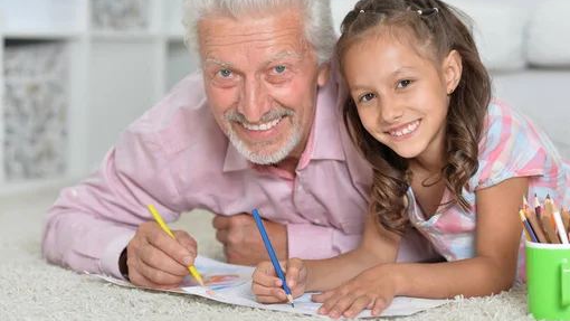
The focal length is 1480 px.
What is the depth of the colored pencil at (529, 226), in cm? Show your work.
Edge pixels: (519, 209), (535, 242)
Real span across the view: about 4.5 cm
Span in the image = sqrt((535 - 519)^2 + (242 - 209)^2) = 37 px
Depth = focal length * real span / span in the image = 1480 * 4.5 / 37 = 180.0 cm
